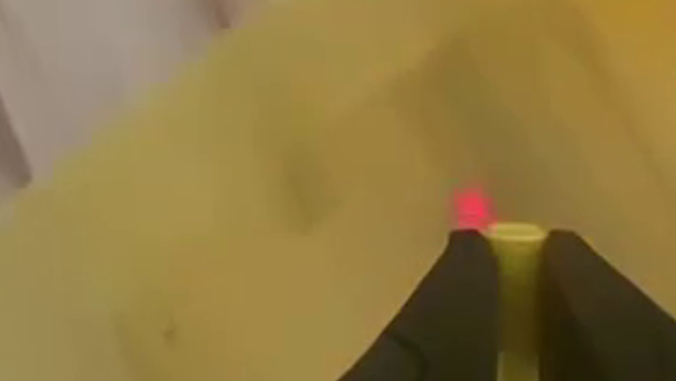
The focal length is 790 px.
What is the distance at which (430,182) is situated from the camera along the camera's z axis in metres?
0.223

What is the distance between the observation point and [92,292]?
0.248 meters

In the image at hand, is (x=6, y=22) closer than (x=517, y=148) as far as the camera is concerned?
No

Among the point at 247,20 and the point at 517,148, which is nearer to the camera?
the point at 517,148

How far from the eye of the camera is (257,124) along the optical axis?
24.2cm

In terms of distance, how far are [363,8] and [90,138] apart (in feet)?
0.329

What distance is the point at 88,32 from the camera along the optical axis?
0.870ft

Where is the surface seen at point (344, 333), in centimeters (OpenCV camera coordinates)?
(0.3, 4.0, 22.3)

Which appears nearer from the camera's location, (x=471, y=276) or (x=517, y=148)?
(x=471, y=276)

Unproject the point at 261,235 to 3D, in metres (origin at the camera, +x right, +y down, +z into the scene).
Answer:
(-0.021, 0.013, 0.235)

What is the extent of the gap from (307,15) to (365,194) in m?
0.060

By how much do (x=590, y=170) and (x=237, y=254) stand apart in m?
0.105

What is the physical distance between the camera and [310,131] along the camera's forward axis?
23.6cm

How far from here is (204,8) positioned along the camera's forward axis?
25.4 cm

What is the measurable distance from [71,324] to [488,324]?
0.198 meters

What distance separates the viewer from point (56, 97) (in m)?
0.264

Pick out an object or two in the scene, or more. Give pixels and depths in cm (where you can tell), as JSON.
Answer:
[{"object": "yellow marker", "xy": [515, 329]}, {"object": "yellow tray", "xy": [247, 239], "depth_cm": 23.6}]

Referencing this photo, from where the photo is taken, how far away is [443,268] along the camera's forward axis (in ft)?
0.300
